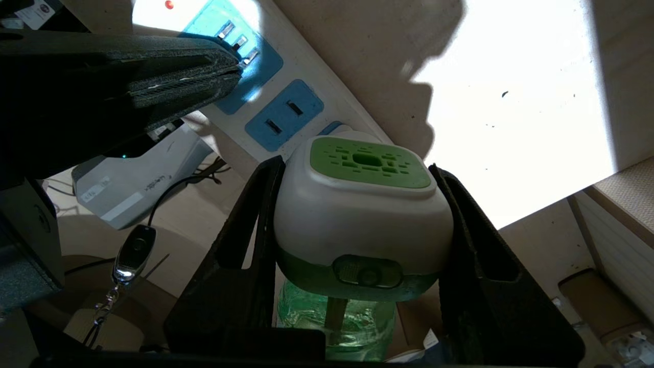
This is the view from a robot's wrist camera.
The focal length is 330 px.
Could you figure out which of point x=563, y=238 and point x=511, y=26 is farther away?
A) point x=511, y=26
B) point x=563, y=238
B

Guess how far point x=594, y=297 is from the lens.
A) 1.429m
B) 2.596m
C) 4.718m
A

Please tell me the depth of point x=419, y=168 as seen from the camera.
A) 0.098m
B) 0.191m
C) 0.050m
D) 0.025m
A

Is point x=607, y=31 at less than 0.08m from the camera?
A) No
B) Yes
A

